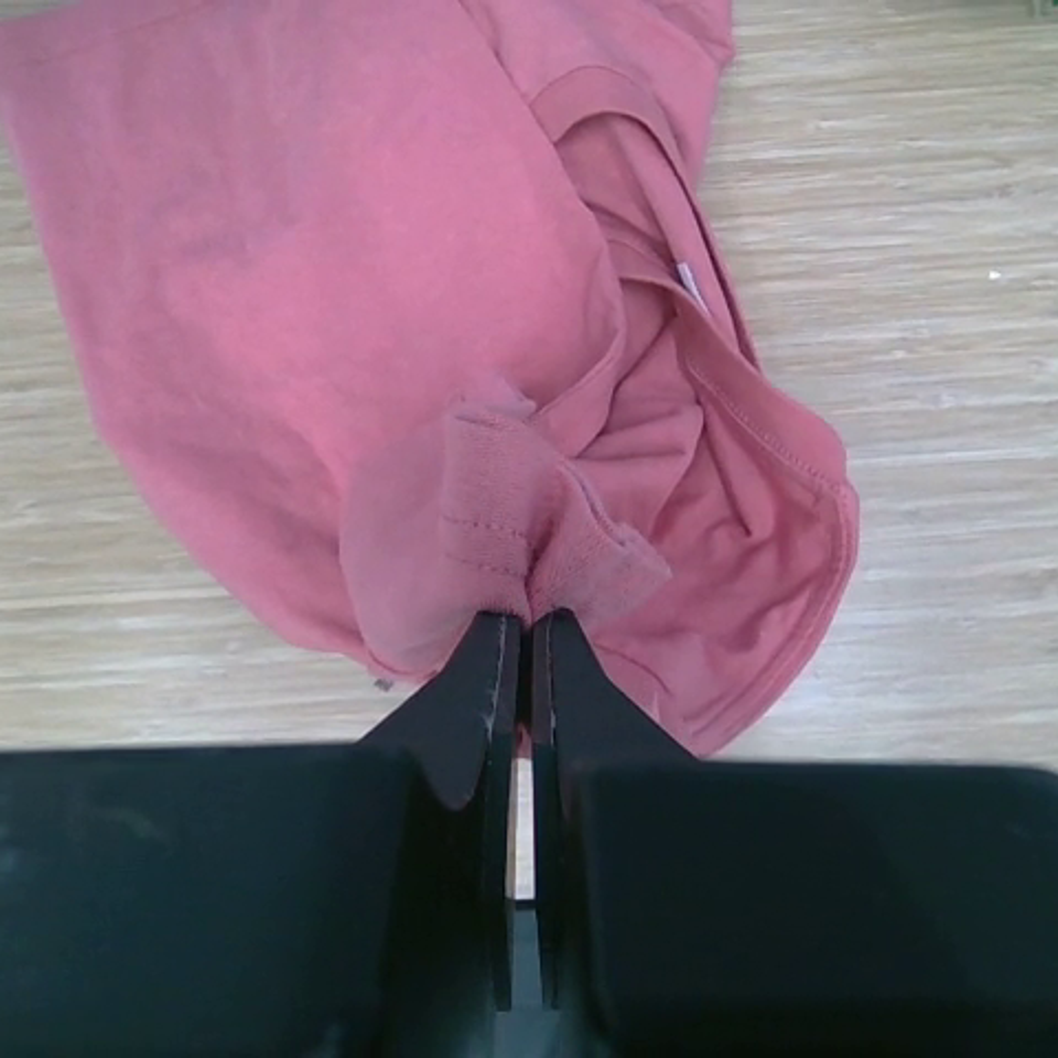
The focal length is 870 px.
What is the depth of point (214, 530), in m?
0.327
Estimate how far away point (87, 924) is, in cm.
3.1
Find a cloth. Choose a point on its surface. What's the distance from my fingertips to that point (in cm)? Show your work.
Where the fingertips would meet: at (529, 632), depth ≈ 14.9 cm
Cloth: at (413, 342), depth ≈ 33.3 cm
Forward = object depth - fingertip depth = 33.3 - 14.9 = 18.4 cm
Right of the fingertips ≈ -4.8 cm
Down from the fingertips ≈ -8.9 cm
Total distance = sqrt(forward^2 + right^2 + down^2) = sqrt(18.4^2 + (-4.8)^2 + (-8.9)^2) = 21.0 cm
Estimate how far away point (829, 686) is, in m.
0.343
